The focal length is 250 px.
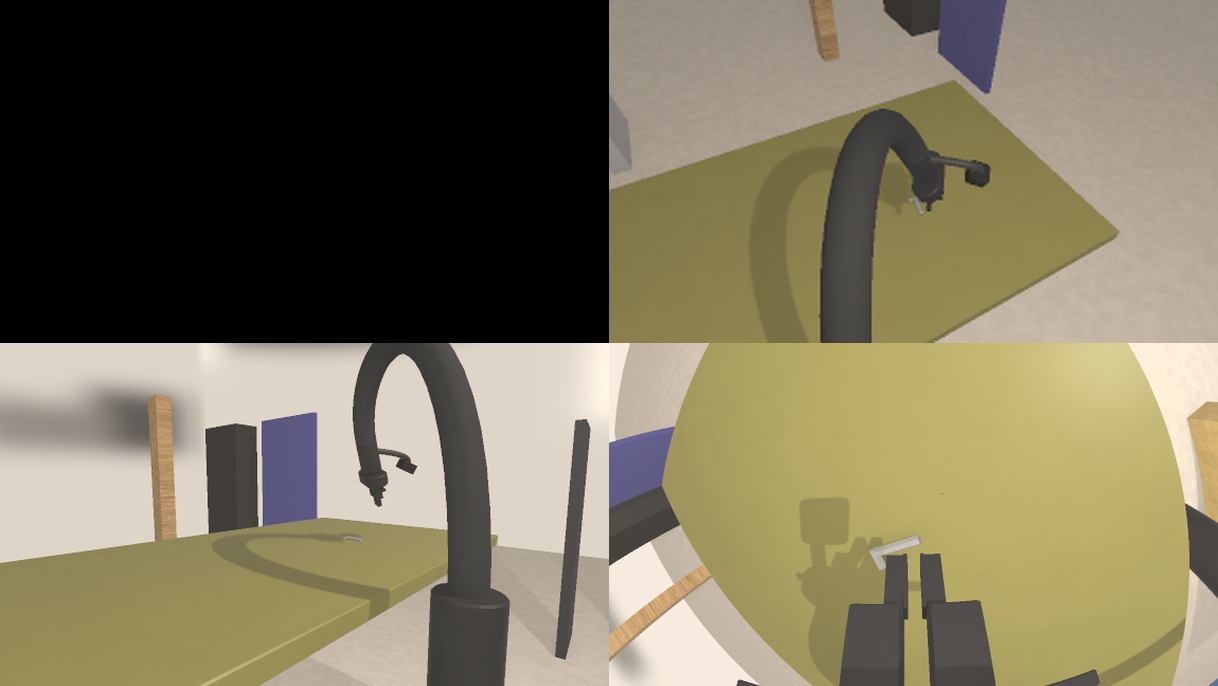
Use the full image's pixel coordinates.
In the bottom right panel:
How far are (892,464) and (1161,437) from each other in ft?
0.76

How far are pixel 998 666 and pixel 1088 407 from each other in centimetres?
28.1

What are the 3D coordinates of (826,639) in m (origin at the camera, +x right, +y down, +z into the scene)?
(-0.122, 0.175, 0.300)

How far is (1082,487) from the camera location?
0.16m

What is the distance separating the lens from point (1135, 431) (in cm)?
12.7

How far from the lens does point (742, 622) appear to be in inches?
78.69

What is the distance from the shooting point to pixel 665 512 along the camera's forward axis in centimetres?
130.7

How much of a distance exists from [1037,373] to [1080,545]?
14.0 centimetres

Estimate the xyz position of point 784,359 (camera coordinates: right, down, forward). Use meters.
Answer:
(-0.118, -0.142, 0.173)

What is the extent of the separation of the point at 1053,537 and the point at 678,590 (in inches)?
83.87

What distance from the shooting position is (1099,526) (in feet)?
0.53

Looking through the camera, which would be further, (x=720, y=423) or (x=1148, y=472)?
(x=720, y=423)

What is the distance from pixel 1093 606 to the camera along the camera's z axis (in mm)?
187

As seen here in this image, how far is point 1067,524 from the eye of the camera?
16.9cm

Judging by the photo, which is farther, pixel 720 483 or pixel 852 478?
pixel 720 483

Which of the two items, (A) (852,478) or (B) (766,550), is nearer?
(A) (852,478)

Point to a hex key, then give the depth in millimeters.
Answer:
(892, 548), 206 millimeters

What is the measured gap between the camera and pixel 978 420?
0.16 m
